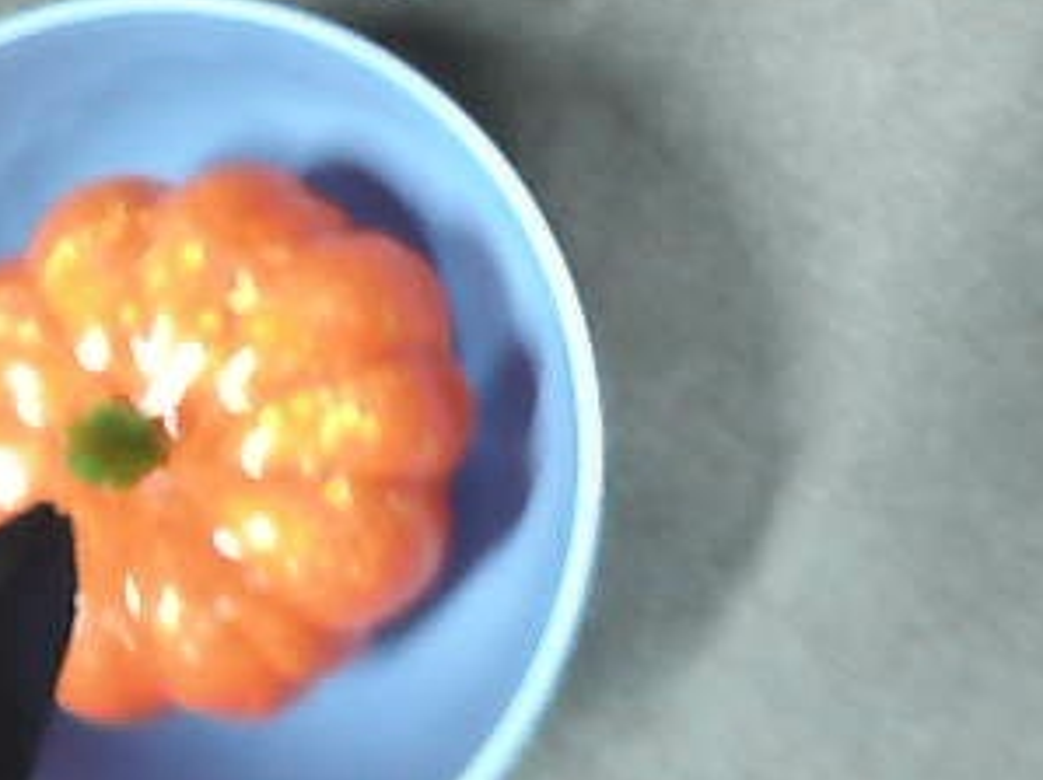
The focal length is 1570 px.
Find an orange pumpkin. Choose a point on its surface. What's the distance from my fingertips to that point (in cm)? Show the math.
Where the fingertips would meet: pixel (618, 548), depth ≈ 12.3 cm
Orange pumpkin: pixel (208, 365), depth ≈ 22.4 cm
Forward = object depth - fingertip depth = 22.4 - 12.3 = 10.1 cm
Right of the fingertips ≈ -5.7 cm
Down from the fingertips ≈ -0.2 cm
Straight-line distance = √(forward² + right² + down²) = √(10.1² + (-5.7)² + (-0.2)²) = 11.6 cm
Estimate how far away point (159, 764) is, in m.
0.252
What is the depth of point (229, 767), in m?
0.251
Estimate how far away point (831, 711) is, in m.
0.258
